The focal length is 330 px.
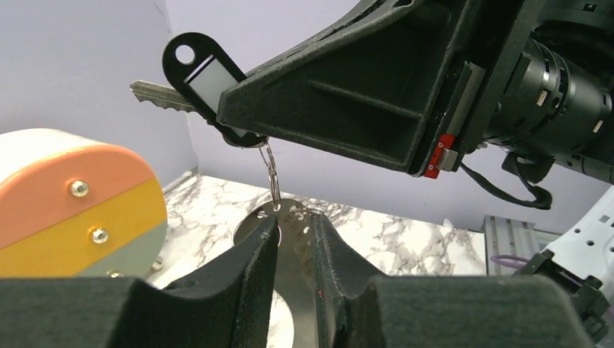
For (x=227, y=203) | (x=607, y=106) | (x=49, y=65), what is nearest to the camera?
(x=607, y=106)

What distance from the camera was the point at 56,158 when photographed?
39.7 centimetres

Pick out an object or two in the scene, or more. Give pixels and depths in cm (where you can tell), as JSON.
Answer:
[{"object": "silvery perforated metal strip", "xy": [293, 214]}, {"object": "thin wire keyring", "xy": [271, 170]}, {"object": "white label", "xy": [217, 85], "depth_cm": 13.0}, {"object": "silver key", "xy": [159, 95]}]

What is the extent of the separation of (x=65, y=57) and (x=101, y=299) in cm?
70.0

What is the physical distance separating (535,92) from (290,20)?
1.937 feet

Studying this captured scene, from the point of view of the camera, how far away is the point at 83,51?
596mm

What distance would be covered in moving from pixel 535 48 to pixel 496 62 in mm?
50

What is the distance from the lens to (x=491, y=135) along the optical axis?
0.554ft

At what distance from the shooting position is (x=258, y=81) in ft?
0.401

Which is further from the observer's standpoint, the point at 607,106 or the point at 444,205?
the point at 444,205

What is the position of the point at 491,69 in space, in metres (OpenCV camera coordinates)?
(0.073, -0.041, 0.129)

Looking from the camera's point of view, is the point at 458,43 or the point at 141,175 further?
the point at 141,175

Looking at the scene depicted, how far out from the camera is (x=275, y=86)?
0.125m

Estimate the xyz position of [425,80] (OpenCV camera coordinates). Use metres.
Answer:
(0.048, -0.038, 0.134)

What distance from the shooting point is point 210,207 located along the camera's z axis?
74.9cm

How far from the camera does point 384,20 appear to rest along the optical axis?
12.2 cm

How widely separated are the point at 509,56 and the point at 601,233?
1.097 feet

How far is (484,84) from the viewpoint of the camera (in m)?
0.131
